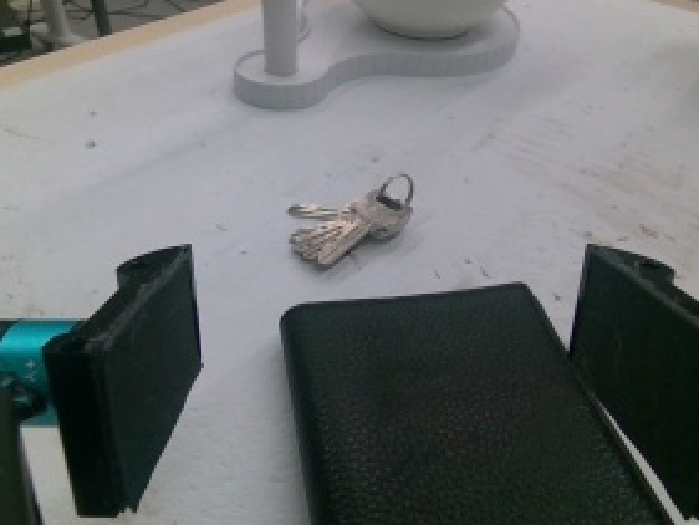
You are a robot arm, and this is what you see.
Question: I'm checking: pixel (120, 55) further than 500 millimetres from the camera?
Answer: no

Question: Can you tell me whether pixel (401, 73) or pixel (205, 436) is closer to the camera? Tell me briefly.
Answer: For pixel (401, 73) versus pixel (205, 436), closer to the camera is pixel (205, 436).

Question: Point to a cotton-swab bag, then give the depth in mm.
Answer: This image doesn't seem to have a cotton-swab bag in it.

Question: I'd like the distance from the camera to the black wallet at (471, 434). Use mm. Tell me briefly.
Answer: The black wallet at (471, 434) appears at a camera distance of 153 millimetres.

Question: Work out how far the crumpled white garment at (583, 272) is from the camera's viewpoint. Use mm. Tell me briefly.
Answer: I can't spot any crumpled white garment.

